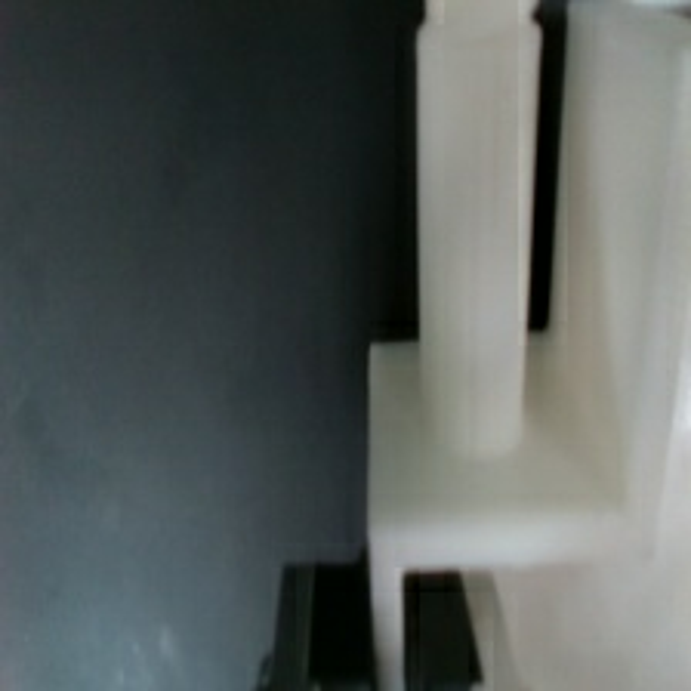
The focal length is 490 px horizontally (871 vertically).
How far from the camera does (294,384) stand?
3.68 inches

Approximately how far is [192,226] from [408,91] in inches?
1.58

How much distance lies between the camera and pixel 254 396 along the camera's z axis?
9.4cm

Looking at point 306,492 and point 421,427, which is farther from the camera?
point 306,492

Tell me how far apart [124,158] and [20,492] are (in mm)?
49

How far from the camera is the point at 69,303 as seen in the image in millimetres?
92

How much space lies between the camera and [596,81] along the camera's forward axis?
0.070m

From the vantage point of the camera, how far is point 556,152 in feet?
0.257

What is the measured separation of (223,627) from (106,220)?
0.054m

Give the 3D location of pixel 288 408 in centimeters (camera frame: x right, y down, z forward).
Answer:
(-1.2, 0.8, 9.5)

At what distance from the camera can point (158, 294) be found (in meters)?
0.090

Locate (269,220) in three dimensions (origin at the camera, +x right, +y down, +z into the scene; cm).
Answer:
(-1.4, -1.2, 8.7)

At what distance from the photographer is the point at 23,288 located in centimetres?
9.1

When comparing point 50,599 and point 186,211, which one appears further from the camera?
point 50,599

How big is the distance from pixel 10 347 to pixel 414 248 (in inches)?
3.07

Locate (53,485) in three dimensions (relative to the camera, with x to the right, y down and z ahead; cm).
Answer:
(-6.1, 1.7, 10.1)

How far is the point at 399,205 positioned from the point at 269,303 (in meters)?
0.026

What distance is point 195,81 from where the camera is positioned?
0.268 ft

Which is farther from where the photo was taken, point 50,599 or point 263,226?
point 50,599

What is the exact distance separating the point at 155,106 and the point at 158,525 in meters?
0.049

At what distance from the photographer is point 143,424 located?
0.097 m
